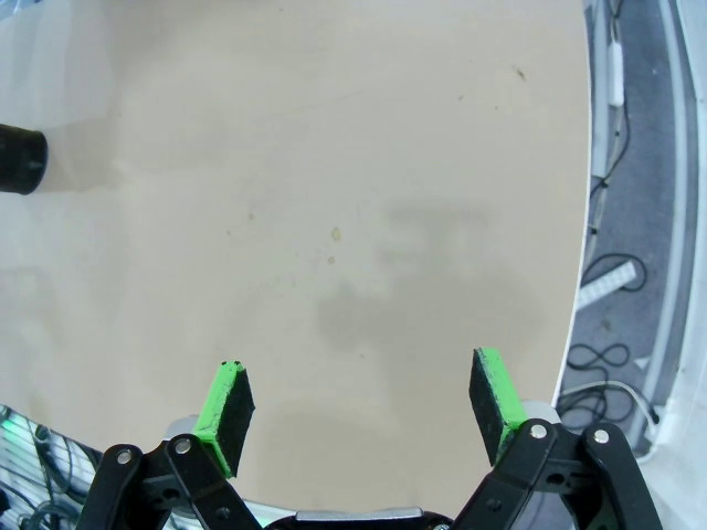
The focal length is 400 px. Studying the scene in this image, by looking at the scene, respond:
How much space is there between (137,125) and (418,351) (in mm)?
356

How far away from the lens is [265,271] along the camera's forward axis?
352 mm

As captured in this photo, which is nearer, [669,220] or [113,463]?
[113,463]

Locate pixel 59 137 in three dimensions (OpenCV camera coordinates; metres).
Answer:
(-0.343, -0.157, 0.356)

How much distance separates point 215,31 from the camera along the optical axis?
33.6 centimetres

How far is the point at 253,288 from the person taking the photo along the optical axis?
354 millimetres

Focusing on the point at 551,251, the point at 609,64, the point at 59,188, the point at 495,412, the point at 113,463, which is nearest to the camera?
the point at 113,463

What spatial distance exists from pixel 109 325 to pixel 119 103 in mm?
237

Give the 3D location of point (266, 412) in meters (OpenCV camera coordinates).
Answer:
(-0.084, 0.135, 0.364)

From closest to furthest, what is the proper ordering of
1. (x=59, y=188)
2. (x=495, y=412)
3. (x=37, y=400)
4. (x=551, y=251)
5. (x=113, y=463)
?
(x=113, y=463), (x=495, y=412), (x=551, y=251), (x=59, y=188), (x=37, y=400)

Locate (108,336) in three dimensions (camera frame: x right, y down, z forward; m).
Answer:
(-0.263, 0.068, 0.369)

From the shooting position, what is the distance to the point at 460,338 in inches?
13.65

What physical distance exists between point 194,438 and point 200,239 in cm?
28.6

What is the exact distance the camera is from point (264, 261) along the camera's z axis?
35.2 cm

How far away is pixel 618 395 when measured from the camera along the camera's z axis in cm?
114.2

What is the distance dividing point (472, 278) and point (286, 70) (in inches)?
10.04

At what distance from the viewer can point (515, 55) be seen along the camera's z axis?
32.0 centimetres

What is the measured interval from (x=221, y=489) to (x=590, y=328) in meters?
1.326

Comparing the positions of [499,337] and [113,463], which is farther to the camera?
[499,337]

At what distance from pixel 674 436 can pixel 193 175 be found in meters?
1.440

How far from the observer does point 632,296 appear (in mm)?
1116

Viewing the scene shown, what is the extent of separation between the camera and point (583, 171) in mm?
326

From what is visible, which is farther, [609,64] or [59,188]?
[609,64]
